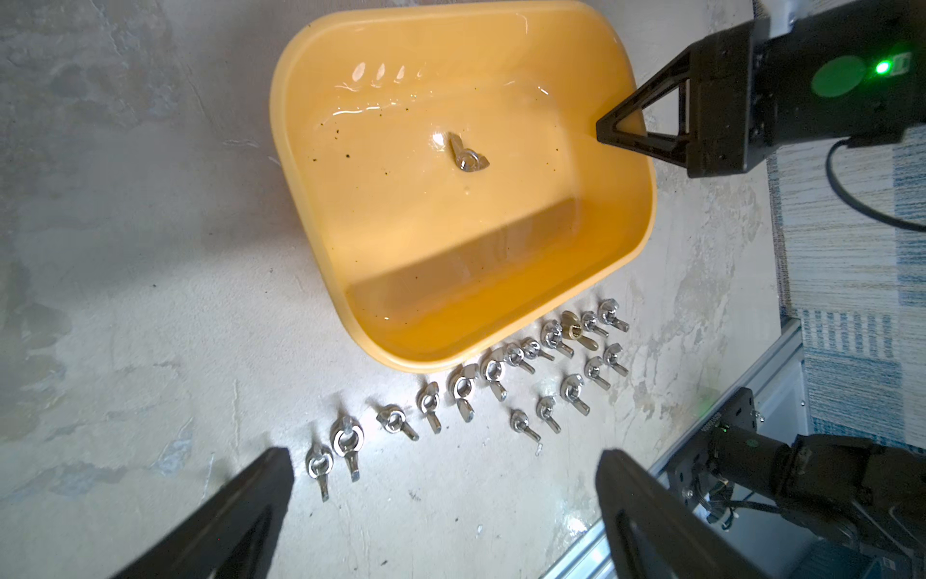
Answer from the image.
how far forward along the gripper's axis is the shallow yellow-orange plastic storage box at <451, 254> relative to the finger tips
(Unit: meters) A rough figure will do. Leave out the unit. 0.16
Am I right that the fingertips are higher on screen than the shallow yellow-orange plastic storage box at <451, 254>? no
